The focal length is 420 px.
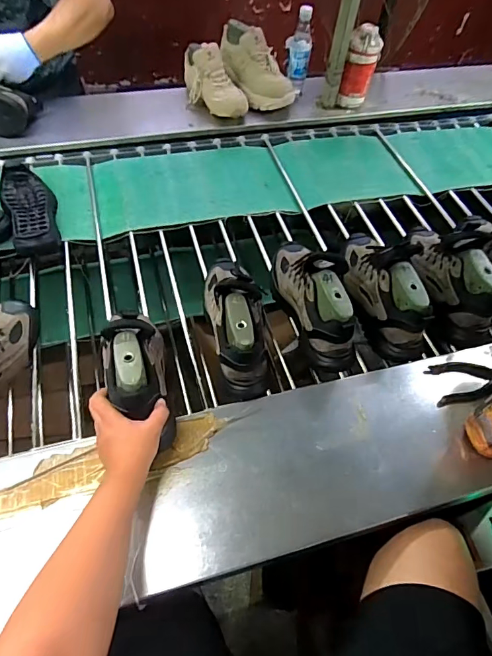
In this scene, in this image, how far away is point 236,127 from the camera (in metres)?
1.345

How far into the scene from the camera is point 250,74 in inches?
51.55

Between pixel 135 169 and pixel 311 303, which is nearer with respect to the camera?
pixel 311 303

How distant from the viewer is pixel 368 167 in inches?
51.22

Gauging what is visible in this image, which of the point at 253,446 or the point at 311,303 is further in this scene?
the point at 311,303

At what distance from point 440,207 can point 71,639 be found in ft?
4.045

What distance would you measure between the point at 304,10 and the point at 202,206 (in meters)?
0.741

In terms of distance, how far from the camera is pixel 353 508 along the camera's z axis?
1.984 feet

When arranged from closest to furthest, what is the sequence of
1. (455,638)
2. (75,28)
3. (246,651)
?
(455,638)
(246,651)
(75,28)

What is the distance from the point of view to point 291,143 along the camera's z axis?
1.324 meters

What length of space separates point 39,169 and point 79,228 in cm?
25.8

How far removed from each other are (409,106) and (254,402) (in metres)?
1.302

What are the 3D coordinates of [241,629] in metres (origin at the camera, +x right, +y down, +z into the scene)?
(-0.012, 0.886, 1.188)

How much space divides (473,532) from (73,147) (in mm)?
1356

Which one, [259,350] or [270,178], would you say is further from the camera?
[270,178]

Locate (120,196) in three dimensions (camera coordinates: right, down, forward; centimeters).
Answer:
(-31.5, -32.9, 108.7)

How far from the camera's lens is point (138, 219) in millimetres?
1024

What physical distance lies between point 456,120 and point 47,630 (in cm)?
177.7

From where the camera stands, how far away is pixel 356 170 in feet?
4.200

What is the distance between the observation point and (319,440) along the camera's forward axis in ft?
2.201

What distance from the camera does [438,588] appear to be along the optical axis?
559mm

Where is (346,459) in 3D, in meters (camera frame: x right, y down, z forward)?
(0.157, 0.206, 0.652)

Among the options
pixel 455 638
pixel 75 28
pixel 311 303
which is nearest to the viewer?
pixel 455 638
